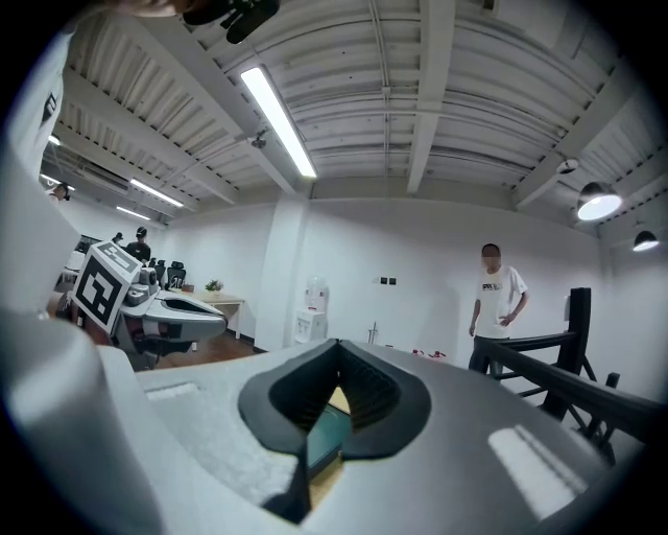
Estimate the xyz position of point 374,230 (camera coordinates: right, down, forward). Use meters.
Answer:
(0.435, -0.482, 2.039)

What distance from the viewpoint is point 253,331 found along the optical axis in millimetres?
2241

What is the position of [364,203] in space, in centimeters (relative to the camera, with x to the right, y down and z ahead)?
(32.7, -89.3, 210.8)

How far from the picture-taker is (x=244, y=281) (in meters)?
2.39

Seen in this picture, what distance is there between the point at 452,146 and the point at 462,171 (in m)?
0.48

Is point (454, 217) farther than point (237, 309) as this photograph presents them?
No

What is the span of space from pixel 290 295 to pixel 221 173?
8.015 feet

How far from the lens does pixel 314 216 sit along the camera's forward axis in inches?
88.06

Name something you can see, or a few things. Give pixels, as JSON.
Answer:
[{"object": "box", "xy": [325, 433]}]

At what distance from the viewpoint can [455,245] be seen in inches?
70.06

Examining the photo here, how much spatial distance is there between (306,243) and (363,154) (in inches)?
56.05

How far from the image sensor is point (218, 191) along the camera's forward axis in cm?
222.9

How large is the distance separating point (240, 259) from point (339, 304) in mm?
1916

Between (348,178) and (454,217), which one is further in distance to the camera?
(348,178)

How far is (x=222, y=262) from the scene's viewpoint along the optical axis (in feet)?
8.45

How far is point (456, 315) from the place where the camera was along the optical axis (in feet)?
5.46

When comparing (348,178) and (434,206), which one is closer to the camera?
(434,206)

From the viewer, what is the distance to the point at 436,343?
1668mm
